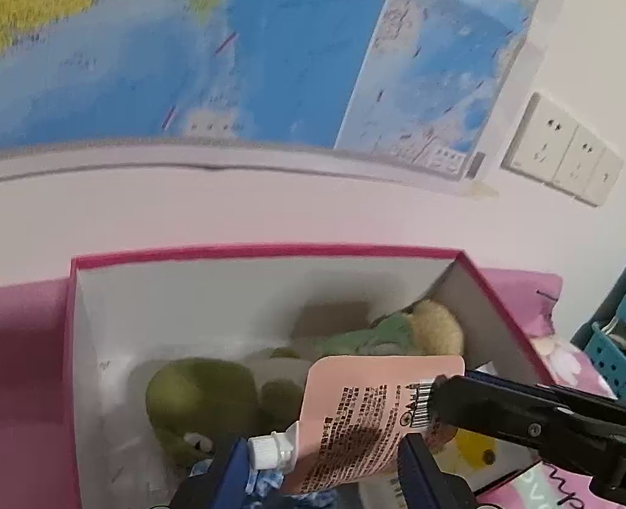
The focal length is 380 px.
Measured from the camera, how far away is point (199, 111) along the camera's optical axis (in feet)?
0.714

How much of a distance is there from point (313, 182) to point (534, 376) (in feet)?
0.698

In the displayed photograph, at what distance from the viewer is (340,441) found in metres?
0.121

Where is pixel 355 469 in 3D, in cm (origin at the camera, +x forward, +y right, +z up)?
(12.3, 1.6, -7.8)

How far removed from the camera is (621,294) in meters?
0.653

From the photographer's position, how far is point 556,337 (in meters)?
0.442

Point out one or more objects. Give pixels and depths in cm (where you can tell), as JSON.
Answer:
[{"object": "green plush toy", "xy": [199, 399], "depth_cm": 17.8}, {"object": "map", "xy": [137, 22]}, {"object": "pink spouted pouch", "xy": [366, 422], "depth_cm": 12.4}, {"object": "pink-rimmed white box", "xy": [88, 343]}, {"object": "teal basket", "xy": [625, 343], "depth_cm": 63.3}]

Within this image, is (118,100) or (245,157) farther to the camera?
(245,157)

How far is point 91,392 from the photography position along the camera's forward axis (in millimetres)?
178

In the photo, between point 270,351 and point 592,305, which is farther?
point 592,305

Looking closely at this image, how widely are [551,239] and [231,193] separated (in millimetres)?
417

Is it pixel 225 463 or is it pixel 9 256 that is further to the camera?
pixel 9 256

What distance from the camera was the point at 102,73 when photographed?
0.178 metres

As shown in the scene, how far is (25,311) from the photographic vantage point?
0.209 meters

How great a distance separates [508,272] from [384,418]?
37.9 cm

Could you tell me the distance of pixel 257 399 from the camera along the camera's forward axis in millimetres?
190

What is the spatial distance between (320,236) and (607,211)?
1.542 ft

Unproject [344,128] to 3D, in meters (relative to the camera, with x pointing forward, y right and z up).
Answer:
(0.262, 0.021, 0.091)
